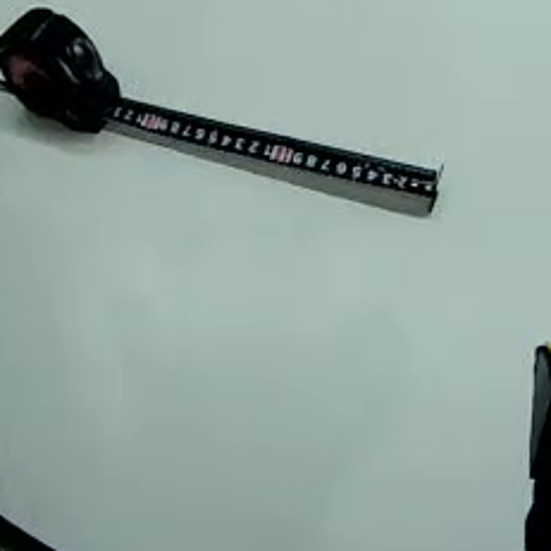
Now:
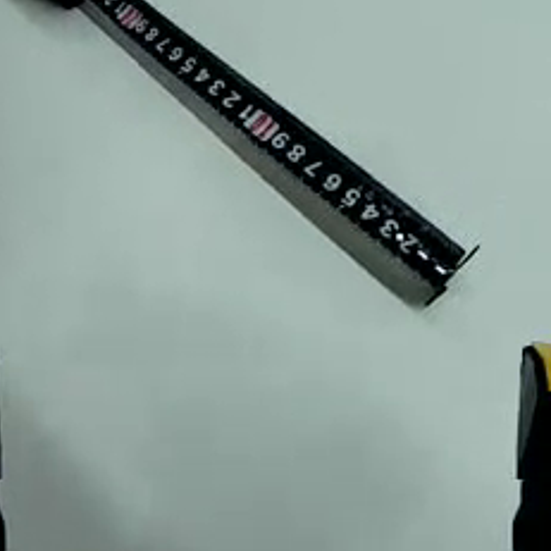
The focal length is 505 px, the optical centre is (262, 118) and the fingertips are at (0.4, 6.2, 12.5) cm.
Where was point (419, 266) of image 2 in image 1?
[416, 191]
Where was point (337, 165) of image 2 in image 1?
[339, 157]
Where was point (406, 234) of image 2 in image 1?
[399, 177]
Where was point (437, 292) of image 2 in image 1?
[432, 200]
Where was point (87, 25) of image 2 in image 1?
[116, 138]
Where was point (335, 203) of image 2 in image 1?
[350, 178]
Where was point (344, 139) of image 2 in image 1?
[332, 142]
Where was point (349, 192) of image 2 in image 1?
[354, 169]
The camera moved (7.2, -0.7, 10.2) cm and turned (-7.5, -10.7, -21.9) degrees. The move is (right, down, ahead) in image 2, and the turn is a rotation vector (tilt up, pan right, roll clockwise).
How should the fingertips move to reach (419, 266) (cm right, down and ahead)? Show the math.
Same point in image 1: (416, 191)
Lens distortion: noticeable, but triangulation still works here
Corrected for the turn = (416, 191) rotated by (7.5, 10.7, 21.9) degrees = (491, 202)
Shift in x = 491 − 419 = 72 px
Pixels from centre = 491 − 262 = 229 px
Depth = (focal length × move right − pixels from centre × move ahead) / shift = (505 × 7.2 − 229 × 10.2) / 72 = (3636 − 2335.8) / 72 = 1300.2 / 72 = 18.1 cm
Right of the camera ≈ 6.0 cm
Down from the camera ≈ 5.7 cm
Offset = (right, down, depth) − fingertips = (6.0, 5.7, 18.1) − (0.4, 6.2, 12.5) = (5.6, -0.5, 5.6) cm
Between the fingers? no
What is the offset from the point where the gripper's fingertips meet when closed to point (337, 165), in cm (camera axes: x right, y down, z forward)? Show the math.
Same point in image 1: (339, 157)
Lens distortion: small
Corrected for the turn = (339, 157) rotated by (7.5, 10.7, 21.9) degrees = (428, 138)
Shift in x = 428 − 337 = 91 px
Pixels from centre = 428 − 262 = 166 px
Depth = (focal length × move right − pixels from centre × move ahead) / shift = (505 × 7.2 − 166 × 10.2) / 91 = (3636 − 1693.2) / 91 = 1942.8 / 91 = 21.3 cm
Right of the camera = (x − centre x) × depth / focal length = (337 − 262) × 21.3 / 505 = 3.2 cm
Down from the camera = (y − centre y) × depth / focal length = (165 − 118) × 21.3 / 505 = 2.0 cm
Offset = (right, down, depth) − fingertips = (3.2, 2.0, 21.3) − (0.4, 6.2, 12.5) = (2.8, -4.2, 8.8) cm
Between the fingers? no
